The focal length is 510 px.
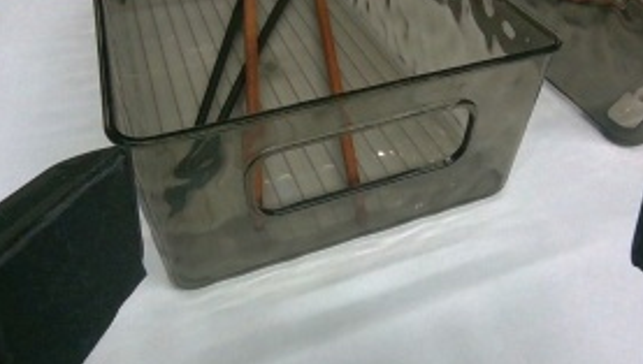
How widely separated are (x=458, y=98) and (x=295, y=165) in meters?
0.09

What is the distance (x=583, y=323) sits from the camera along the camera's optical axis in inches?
7.29

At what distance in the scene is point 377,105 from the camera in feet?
0.52

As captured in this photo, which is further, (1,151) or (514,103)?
(1,151)

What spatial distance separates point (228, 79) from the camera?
0.932 ft

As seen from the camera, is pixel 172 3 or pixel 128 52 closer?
pixel 128 52

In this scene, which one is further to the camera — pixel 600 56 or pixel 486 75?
pixel 600 56

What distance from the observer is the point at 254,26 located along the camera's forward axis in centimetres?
30.2

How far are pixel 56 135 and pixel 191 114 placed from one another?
0.220 feet

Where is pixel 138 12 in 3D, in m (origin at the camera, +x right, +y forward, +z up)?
(-0.124, 0.339, 0.115)

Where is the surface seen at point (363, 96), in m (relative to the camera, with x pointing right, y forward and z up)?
(0.013, 0.152, 0.026)

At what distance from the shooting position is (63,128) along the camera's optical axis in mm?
261

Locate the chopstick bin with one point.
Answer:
[312,147]

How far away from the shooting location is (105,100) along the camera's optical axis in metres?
0.15

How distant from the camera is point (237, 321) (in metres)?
0.19

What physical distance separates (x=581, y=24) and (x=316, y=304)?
0.631ft

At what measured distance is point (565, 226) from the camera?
8.49 inches

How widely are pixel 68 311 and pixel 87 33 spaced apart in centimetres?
30.4
